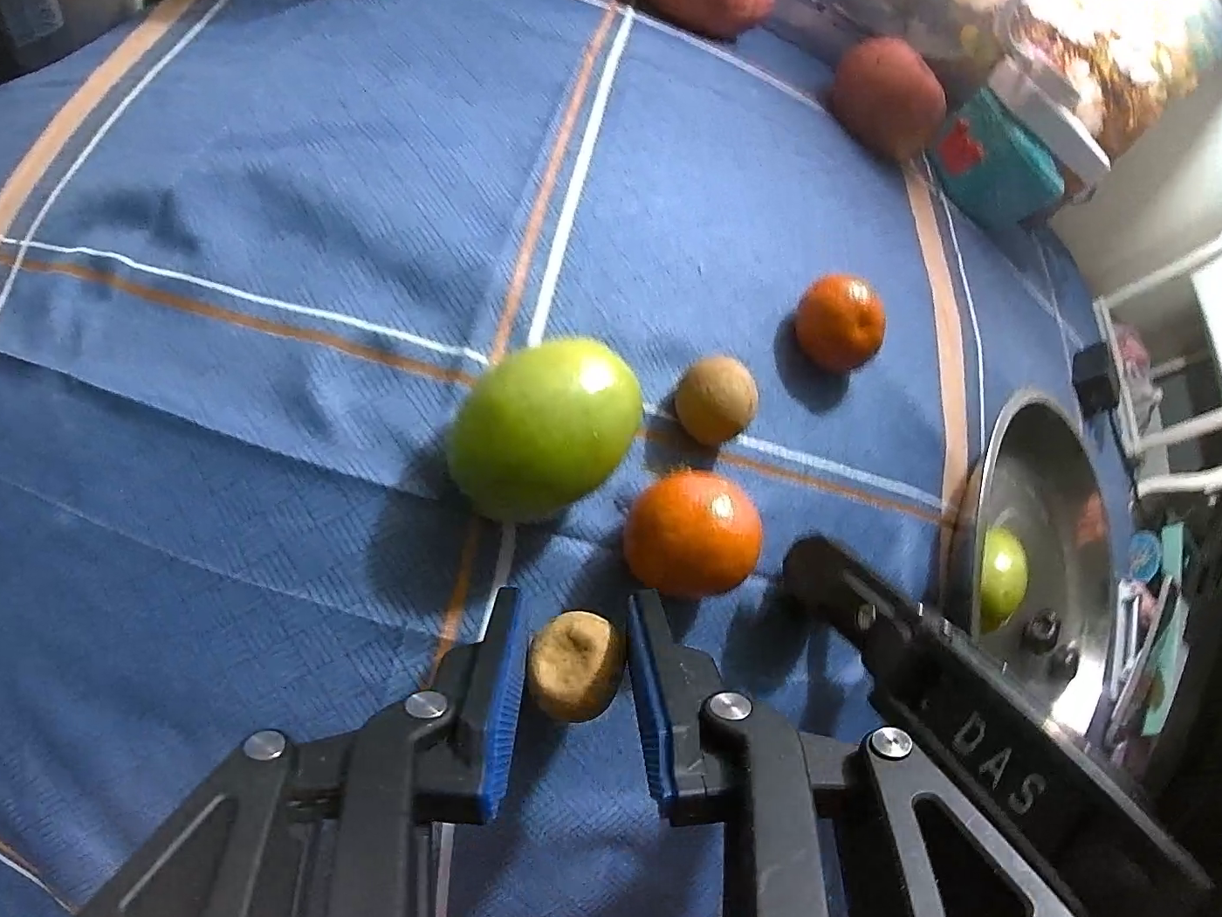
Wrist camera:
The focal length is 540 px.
- the green apple at (553, 417) span across: 2.0 inches.
- the green apple at (553, 417) camera depth: 4.7 inches.
